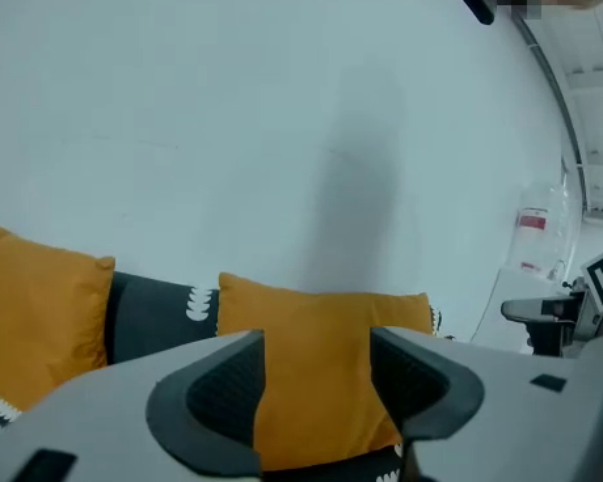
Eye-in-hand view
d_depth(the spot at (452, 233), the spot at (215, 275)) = 0.154 m.
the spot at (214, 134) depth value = 0.363 m.
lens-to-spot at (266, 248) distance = 0.439 m.
